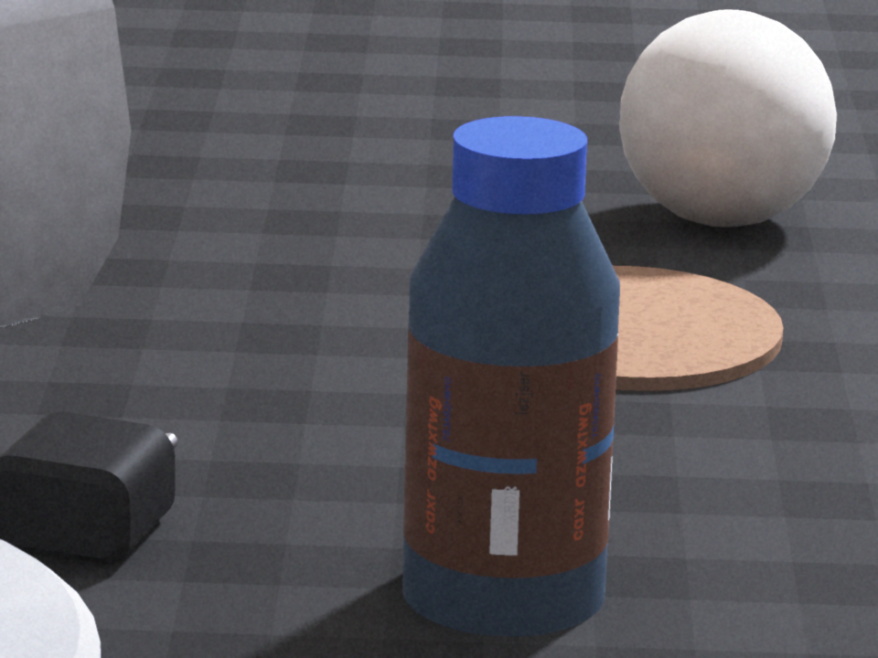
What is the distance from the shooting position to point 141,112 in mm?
1111

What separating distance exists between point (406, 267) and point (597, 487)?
0.778 feet

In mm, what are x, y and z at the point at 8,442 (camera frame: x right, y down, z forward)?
(-112, 30, 850)

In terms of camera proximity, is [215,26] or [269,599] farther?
[215,26]

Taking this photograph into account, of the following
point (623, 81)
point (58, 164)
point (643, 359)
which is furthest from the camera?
point (623, 81)

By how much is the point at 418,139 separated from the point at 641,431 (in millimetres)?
250

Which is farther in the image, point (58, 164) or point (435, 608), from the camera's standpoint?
point (435, 608)

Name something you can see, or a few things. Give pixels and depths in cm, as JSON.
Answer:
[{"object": "bottle", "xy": [510, 390], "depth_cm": 73.2}, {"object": "plug", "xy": [85, 486], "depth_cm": 77.6}]

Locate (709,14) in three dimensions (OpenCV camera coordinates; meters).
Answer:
(0.083, -0.096, 1.003)

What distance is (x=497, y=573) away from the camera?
0.75 meters

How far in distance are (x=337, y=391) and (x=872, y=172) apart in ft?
0.85

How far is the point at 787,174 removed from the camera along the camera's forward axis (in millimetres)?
989

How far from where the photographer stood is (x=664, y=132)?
3.238 feet

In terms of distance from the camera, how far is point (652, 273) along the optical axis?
38.10 inches

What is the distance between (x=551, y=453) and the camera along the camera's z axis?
0.74m

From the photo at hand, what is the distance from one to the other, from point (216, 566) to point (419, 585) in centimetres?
5.4

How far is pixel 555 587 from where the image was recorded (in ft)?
2.47

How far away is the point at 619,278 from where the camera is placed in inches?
37.93
